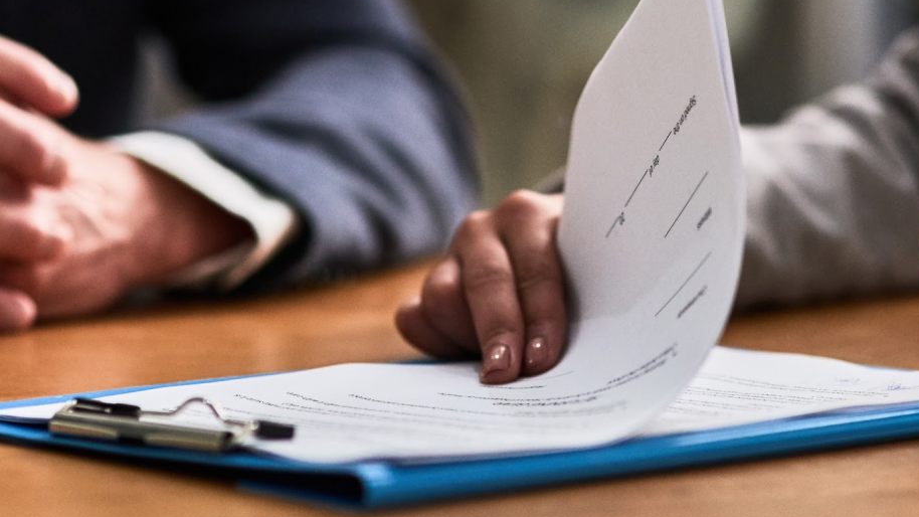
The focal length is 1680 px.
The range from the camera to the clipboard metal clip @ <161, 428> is 45.1cm.
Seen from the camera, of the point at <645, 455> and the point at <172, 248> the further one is the point at <172, 248>.
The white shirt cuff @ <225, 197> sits 71.0cm from the camera.
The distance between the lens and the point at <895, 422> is 46.8cm.
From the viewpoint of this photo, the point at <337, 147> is 79.4cm away.
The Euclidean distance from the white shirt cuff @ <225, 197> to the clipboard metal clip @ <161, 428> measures 26.8cm.
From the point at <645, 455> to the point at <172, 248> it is 33.1cm.
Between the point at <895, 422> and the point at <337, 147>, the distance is 38.7cm.
